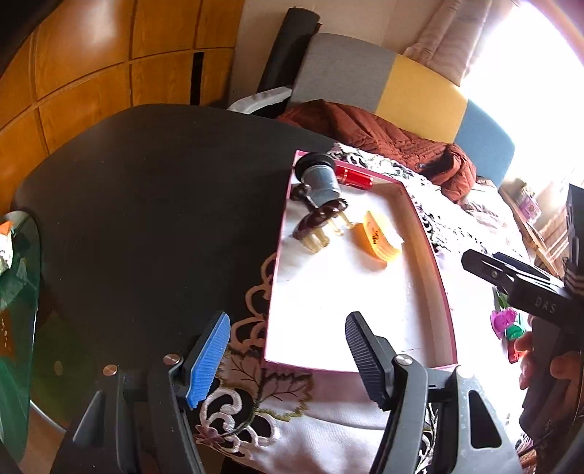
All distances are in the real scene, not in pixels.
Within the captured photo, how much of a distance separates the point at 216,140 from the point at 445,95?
3.119 ft

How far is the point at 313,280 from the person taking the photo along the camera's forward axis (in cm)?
21.4

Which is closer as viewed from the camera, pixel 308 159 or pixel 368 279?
pixel 368 279

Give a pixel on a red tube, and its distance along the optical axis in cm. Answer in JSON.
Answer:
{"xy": [356, 179], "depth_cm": 31.7}

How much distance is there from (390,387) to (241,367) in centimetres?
12.3

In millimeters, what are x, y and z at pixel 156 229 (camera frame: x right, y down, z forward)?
(-145, -29, 219)

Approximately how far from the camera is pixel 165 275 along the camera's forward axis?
19.0cm

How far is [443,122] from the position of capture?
2.162 feet

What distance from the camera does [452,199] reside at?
570mm

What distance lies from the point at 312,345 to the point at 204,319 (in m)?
0.093

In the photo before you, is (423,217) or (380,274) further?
(423,217)

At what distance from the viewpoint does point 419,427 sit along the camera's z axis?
40 millimetres

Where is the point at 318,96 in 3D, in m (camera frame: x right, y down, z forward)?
(0.135, -0.685, 0.785)

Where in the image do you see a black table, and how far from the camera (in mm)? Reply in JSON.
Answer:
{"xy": [146, 204], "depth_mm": 238}

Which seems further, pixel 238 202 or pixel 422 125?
pixel 422 125

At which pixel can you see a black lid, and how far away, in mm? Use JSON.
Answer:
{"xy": [310, 161], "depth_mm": 265}

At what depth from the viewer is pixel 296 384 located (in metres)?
0.153

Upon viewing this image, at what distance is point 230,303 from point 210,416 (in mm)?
99

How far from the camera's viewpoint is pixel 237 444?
12.2 centimetres

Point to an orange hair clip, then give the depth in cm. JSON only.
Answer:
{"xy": [380, 237], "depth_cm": 24.0}

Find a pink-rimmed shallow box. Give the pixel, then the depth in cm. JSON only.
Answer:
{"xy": [440, 293], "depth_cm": 20.7}

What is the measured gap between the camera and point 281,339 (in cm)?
17.4
